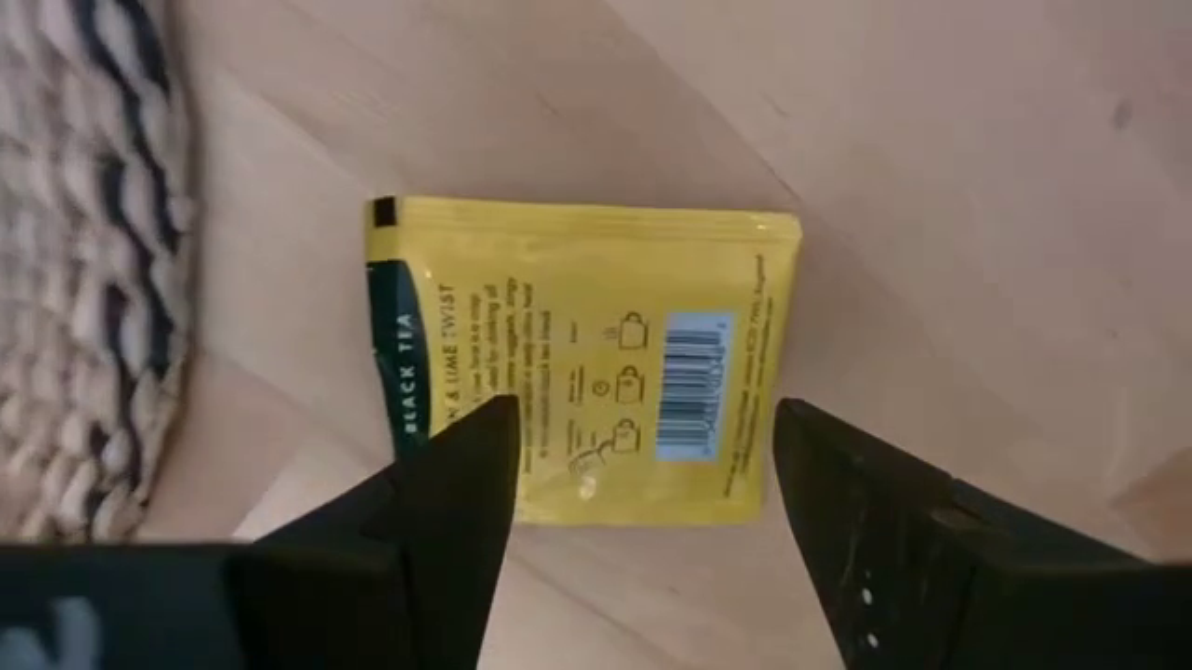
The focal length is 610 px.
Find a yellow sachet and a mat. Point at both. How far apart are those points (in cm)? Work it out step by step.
Yellow sachet: at (593, 356), depth: about 11.3 cm
Mat: at (84, 280), depth: about 10.8 cm
Gap in the image plane: about 9.2 cm
Depth gap = 11.3 - 10.8 = 0.5 cm
Straight-line distance = sqrt(gap in the image plane^2 + depth gap^2) = sqrt(9.2^2 + 0.5^2) = 9.2 cm
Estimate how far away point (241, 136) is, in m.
0.103
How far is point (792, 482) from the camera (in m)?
0.100
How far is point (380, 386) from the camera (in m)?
0.118
